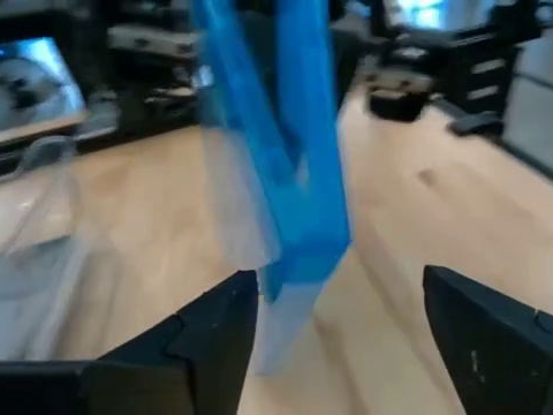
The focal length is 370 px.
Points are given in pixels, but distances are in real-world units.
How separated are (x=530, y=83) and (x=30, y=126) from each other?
9.241 ft

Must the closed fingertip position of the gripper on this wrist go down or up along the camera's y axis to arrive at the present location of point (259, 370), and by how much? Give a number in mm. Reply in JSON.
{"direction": "down", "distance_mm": 77}

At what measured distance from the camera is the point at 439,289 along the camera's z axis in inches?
3.67

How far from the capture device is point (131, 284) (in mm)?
303

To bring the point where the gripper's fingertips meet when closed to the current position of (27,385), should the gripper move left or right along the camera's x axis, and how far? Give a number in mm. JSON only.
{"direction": "left", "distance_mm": 42}

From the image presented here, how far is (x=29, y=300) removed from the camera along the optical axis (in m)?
0.307

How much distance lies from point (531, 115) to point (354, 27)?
2401 mm

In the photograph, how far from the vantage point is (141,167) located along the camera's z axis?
461mm

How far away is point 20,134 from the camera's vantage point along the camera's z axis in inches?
22.64

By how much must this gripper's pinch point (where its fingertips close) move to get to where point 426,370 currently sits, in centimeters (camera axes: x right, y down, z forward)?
(6.6, 7.1, 9.2)

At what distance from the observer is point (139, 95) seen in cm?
51.9

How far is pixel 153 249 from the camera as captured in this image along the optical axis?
0.333 m

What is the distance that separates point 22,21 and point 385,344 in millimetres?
1006

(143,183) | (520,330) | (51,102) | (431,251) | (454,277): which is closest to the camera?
(520,330)

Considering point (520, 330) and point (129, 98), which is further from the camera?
point (129, 98)

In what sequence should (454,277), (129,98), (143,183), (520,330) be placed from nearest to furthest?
1. (520,330)
2. (454,277)
3. (143,183)
4. (129,98)

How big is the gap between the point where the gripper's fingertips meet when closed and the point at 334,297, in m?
0.152

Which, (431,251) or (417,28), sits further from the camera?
(431,251)

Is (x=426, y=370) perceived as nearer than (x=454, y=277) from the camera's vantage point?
No

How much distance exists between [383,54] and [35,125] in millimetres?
587

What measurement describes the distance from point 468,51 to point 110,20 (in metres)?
0.539

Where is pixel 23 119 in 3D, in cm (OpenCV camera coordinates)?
(-176.5, -61.8, 273.8)

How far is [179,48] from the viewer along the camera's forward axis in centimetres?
19.3

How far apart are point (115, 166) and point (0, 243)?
14.6 centimetres

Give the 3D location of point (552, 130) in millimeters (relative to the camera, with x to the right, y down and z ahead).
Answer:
(1484, -413, 1890)

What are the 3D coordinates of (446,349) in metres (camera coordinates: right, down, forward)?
(0.043, 0.036, 0.090)

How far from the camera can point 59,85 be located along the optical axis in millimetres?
2930
